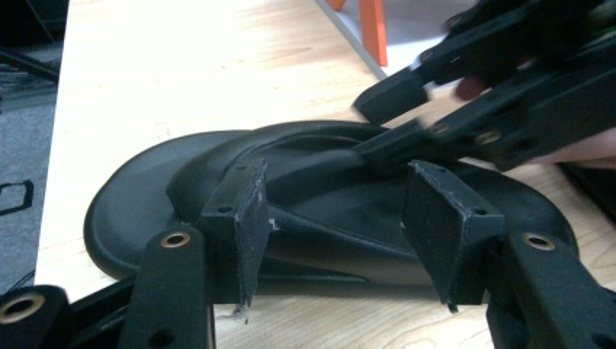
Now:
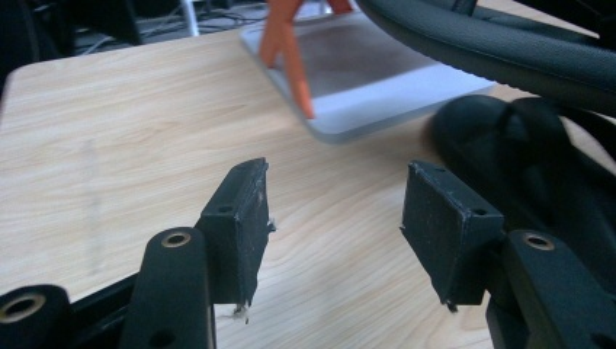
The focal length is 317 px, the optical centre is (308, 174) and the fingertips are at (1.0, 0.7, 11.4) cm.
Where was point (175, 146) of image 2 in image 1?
[242, 83]
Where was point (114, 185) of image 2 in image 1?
[182, 117]
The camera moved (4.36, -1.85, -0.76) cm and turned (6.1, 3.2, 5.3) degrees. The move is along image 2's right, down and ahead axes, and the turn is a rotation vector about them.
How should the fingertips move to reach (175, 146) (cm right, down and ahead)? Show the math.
In image 1: (242, 83)
Lens distortion: small
With the camera's turn undone = (242, 83) rotated by (-6.1, -3.2, -5.3) degrees = (219, 125)
Shift in x = 219 - 175 = 44 px
Pixels from centre = 219 - 308 = -89 px
Depth = (focal length * move right - pixels from centre * move ahead) / shift = (317 * 4.36 - (-89) * (-0.76)) / 44 = (1382.12 - 67.64) / 44 = 1314.48 / 44 = 29.9 cm
Right of the camera = (x - centre x) * depth / focal length = (175 - 308) * 29.9 / 317 = -12.5 cm
Down from the camera = (y - centre y) * depth / focal length = (146 - 174) * 29.9 / 317 = -2.6 cm
From the fingertips = (right, down, depth) - fingertips = (-12.5, -2.6, 29.9) - (1.0, 0.7, 11.4) = (-13.5, -3.3, 18.5) cm
Would closing now pinch that exact spot? no
